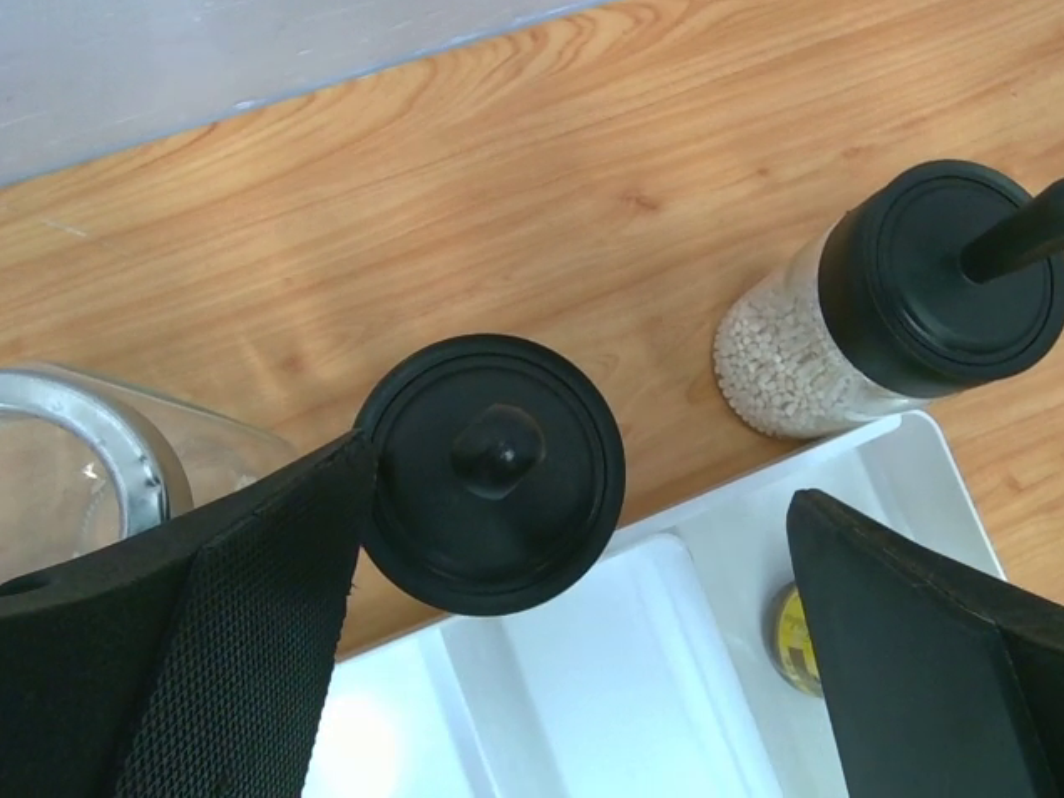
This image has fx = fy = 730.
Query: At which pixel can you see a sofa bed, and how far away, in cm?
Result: Can't see any sofa bed.
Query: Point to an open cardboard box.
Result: Not found.
